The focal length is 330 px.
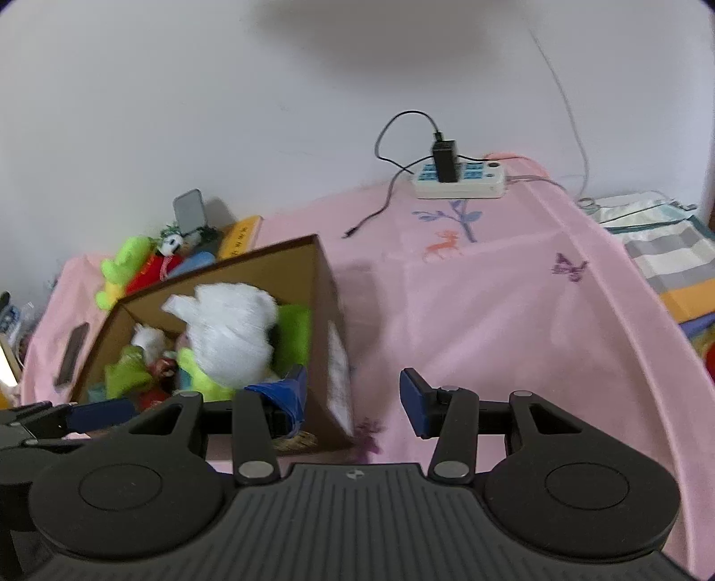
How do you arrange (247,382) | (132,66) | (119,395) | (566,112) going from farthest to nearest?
(566,112), (132,66), (119,395), (247,382)

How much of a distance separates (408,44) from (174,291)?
1.802ft

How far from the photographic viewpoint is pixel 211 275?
382mm

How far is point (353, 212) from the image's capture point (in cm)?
58.8

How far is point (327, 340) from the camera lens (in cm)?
28.3

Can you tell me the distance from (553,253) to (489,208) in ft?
0.482

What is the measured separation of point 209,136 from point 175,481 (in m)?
0.655

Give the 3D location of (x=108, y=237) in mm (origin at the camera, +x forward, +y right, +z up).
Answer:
(662, -636, 135)

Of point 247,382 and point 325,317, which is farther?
point 325,317

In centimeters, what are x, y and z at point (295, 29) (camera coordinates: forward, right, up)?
(43.3, -10.9, 44.8)

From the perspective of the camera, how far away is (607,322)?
28.6 centimetres

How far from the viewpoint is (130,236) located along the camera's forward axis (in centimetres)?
66.7

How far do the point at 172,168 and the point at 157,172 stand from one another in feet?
0.123

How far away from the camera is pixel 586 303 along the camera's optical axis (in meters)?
0.314

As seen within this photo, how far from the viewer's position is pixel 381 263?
46.1cm

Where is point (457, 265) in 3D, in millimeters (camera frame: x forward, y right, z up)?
(419, 128, 33)

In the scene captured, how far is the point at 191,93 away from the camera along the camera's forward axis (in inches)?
19.10

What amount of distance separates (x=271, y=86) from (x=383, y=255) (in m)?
0.371

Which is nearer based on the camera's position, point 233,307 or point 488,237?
point 233,307

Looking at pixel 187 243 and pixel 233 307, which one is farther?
pixel 187 243

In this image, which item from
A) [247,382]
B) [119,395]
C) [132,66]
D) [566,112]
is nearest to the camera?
[247,382]

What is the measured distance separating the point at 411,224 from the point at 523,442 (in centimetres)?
47.7

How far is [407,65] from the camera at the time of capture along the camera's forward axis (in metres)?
0.489
